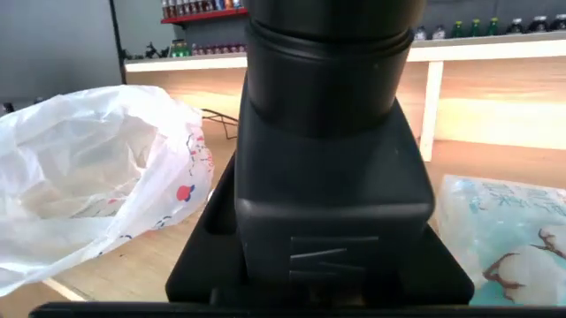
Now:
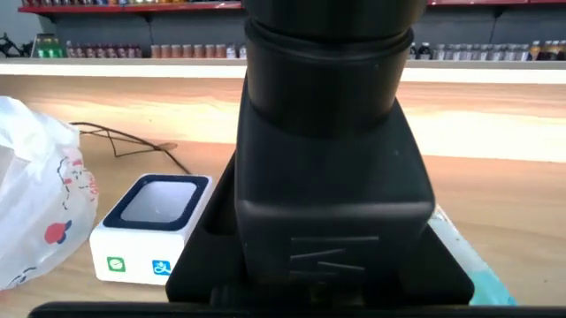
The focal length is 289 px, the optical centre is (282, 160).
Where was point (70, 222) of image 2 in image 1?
[193, 186]
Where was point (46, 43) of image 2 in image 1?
[178, 47]
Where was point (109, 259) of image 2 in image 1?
hidden
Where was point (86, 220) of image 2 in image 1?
[204, 186]
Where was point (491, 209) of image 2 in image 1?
out of view
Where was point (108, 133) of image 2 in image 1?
[222, 119]
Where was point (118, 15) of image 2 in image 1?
[232, 17]
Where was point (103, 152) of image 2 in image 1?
[217, 135]
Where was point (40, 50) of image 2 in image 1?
[173, 54]
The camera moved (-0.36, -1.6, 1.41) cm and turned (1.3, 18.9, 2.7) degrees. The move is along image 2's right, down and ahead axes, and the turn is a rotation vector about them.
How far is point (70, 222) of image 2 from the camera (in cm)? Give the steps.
In image 1: (193, 186)
Lens distortion: small
Corrected for the turn = (193, 186) rotated by (-1.3, -18.9, -2.7) degrees = (73, 205)
Parallax in y = 205 - 222 = -17 px
Pixels from centre = 205 - 160 = 45 px
Depth = (focal length * move down - pixels from centre * move ahead) / parallax = (289 * (-1.6) - 45 * 1.41) / (-17) = (-462.4 - 63.45) / (-17) = -525.85 / (-17) = 30.9 cm
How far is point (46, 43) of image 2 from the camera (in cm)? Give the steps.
In image 1: (178, 47)
Lens distortion: small
Corrected for the turn = (178, 47) rotated by (-1.3, -18.9, -2.7) degrees = (46, 41)
Parallax in y = 41 - 43 = -2 px, too small to triangulate
Depth by eye ~ 164.2 cm
